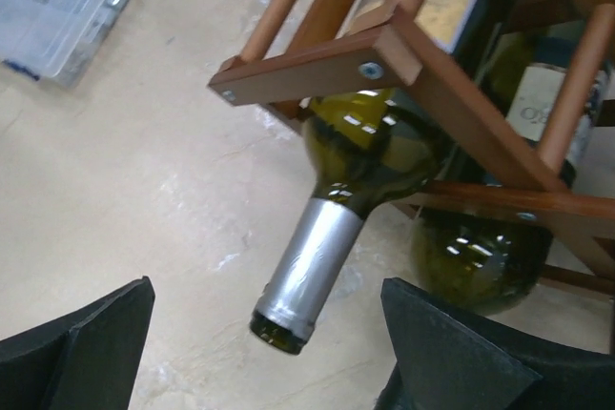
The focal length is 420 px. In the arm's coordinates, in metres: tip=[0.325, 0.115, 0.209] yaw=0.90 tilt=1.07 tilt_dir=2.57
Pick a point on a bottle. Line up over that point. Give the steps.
Bottle: pixel (377, 145)
Spot straight below the gripper: (281, 296)
Error right in the picture ≈ 0.046 m
Error up in the picture ≈ 0.063 m
Picture right, in the arm's axes = (cos(yaw), sin(yaw)) = (cos(0.90), sin(0.90)) = (0.622, 0.783)
Picture up, in the arm's axes = (-sin(yaw), cos(yaw)) = (-0.783, 0.622)
Move = error right × picture right + error up × picture up = 0.046 × (0.622, 0.783) + 0.063 × (-0.783, 0.622) = (-0.021, 0.075) m
Goal = tip + move = (0.325, 0.115) + (-0.021, 0.075) = (0.304, 0.190) m
Distance to move = √((-0.021)² + 0.075²) = 0.078 m
Already lined up (within 0.02 m)? 0.078 ≥ 0.02, so no
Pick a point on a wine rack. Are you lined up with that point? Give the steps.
Wine rack: pixel (388, 56)
Spot straight below the gripper: (281, 296)
Error right in the picture ≈ 0.044 m
Error up in the picture ≈ 0.065 m
Picture right, in the arm's axes = (cos(yaw), sin(yaw)) = (cos(0.90), sin(0.90)) = (0.622, 0.783)
Picture up, in the arm's axes = (-sin(yaw), cos(yaw)) = (-0.783, 0.622)
Move = error right × picture right + error up × picture up = 0.044 × (0.622, 0.783) + 0.065 × (-0.783, 0.622) = (-0.024, 0.075) m
Goal = tip + move = (0.325, 0.115) + (-0.024, 0.075) = (0.301, 0.190) m
Distance to move = √((-0.024)² + 0.075²) = 0.079 m
Lined up (within 0.02 m)? 0.079 ≥ 0.02, so no
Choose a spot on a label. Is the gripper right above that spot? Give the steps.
Label: pixel (540, 86)
Spot straight below the gripper: (281, 296)
Error right in the picture ≈ 0.145 m
Error up in the picture ≈ 0.116 m
Picture right, in the arm's axes = (cos(yaw), sin(yaw)) = (cos(0.90), sin(0.90)) = (0.622, 0.783)
Picture up, in the arm's axes = (-sin(yaw), cos(yaw)) = (-0.783, 0.622)
Move = error right × picture right + error up × picture up = 0.145 × (0.622, 0.783) + 0.116 × (-0.783, 0.622) = (-0.001, 0.186) m
Goal = tip + move = (0.325, 0.115) + (-0.001, 0.186) = (0.324, 0.301) m
Distance to move = √((-0.001)² + 0.186²) = 0.186 m
Lined up (within 0.02 m)? 0.186 ≥ 0.02, so no
